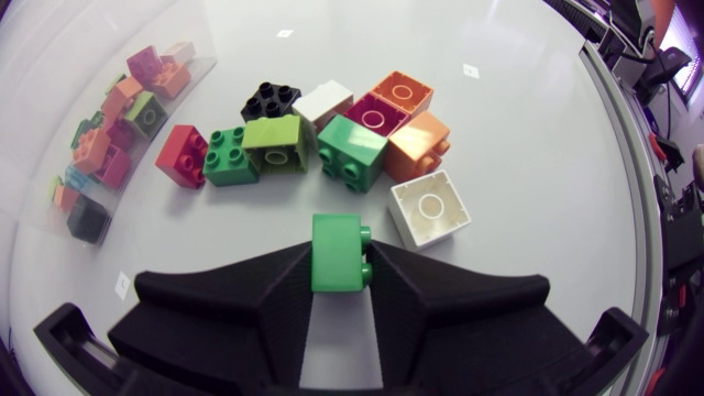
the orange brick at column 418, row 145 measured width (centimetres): 3
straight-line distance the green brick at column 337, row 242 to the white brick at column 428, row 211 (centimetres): 5
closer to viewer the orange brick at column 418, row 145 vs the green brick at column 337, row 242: green brick
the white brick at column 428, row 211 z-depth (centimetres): 12
